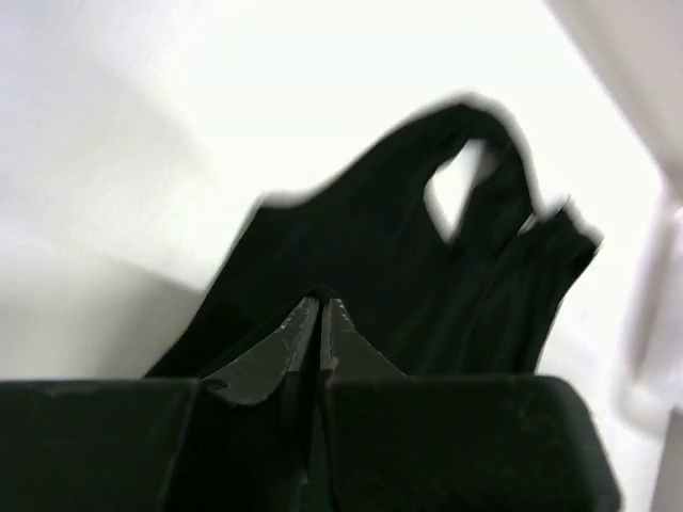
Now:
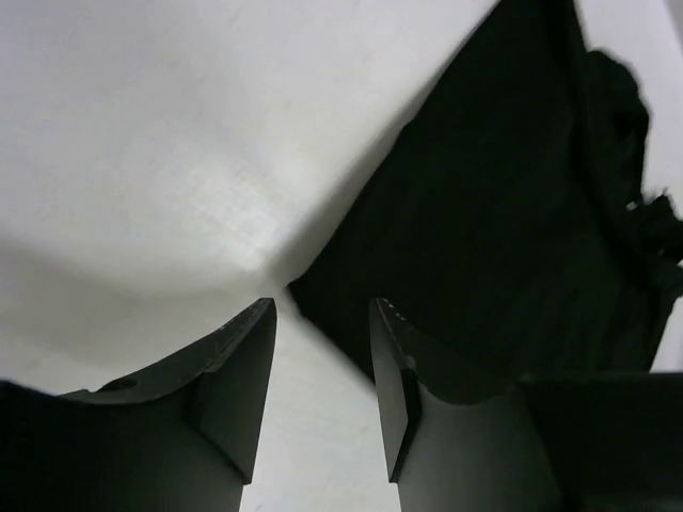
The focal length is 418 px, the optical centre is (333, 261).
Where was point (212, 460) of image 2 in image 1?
on the gripper
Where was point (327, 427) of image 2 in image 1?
hidden
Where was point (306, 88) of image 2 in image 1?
[182, 144]
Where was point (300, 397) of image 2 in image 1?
hidden
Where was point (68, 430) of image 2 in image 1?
on the gripper
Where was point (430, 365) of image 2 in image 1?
on the gripper
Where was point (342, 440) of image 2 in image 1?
hidden
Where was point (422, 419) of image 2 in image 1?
on the gripper
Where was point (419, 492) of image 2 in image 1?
on the gripper
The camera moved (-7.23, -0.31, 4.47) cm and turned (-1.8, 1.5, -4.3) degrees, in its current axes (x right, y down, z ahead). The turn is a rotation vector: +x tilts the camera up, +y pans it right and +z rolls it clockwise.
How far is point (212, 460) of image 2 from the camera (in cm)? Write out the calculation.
Same point in image 1: it moves with the camera, so can't triangulate
Depth ≈ 8.2 cm
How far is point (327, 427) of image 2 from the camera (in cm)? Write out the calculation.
Same point in image 1: hidden, so can't triangulate
Depth ≈ 20.8 cm
